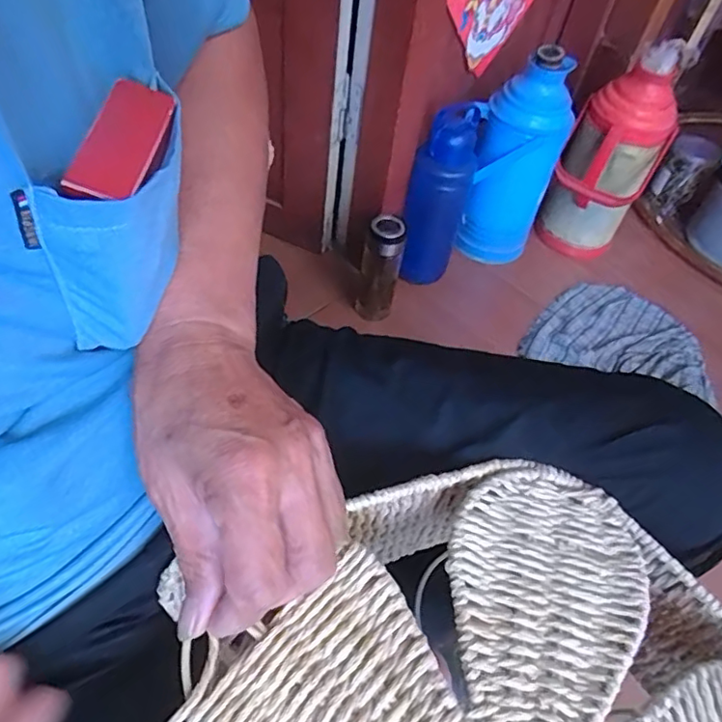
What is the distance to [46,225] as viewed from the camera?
198mm

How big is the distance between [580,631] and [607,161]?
35.64 inches

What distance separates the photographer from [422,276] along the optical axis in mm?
1037

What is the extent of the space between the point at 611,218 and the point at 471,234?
280 mm

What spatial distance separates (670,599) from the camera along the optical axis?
337mm

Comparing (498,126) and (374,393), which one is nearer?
(374,393)

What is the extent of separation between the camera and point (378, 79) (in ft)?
2.67

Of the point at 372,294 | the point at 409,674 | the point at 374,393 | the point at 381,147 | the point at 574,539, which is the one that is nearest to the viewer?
the point at 409,674

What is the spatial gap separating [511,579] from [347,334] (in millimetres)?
199

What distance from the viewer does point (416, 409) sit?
1.176 ft

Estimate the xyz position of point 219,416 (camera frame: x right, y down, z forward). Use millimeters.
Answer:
(-61, 24, 245)

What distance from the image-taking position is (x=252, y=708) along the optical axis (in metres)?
0.25

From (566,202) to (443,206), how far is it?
329 millimetres

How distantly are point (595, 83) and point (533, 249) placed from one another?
336mm

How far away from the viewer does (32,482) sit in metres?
0.24

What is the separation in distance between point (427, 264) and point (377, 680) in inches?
33.16

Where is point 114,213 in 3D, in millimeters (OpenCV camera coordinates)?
(-87, -52, 200)

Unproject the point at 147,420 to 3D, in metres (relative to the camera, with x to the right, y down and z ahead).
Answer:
(-0.097, 0.027, 0.258)

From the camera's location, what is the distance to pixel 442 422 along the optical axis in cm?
35.8

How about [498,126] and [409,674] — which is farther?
[498,126]

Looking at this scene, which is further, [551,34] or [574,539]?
[551,34]

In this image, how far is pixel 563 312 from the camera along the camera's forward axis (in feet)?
3.53

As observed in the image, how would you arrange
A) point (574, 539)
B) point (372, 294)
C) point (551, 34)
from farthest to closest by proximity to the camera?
1. point (551, 34)
2. point (372, 294)
3. point (574, 539)
